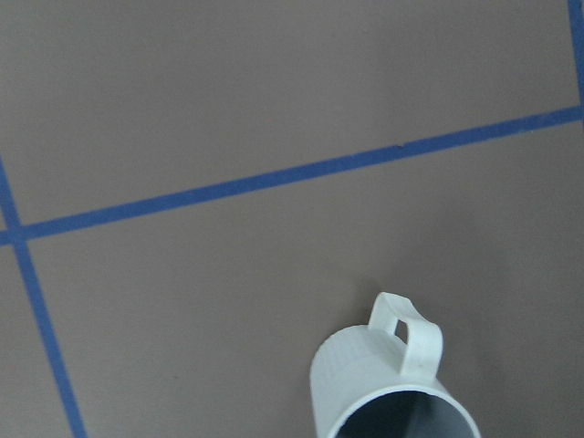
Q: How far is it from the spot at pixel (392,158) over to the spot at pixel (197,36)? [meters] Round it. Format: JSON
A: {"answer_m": 0.15}
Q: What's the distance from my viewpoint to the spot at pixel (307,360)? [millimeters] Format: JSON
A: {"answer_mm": 305}
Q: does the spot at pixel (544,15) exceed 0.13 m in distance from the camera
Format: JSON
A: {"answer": true}
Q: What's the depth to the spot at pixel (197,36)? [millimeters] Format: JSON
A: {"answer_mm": 275}
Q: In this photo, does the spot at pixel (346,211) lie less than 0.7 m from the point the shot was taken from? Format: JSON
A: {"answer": true}
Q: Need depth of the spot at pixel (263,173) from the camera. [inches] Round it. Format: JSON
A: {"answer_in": 11}
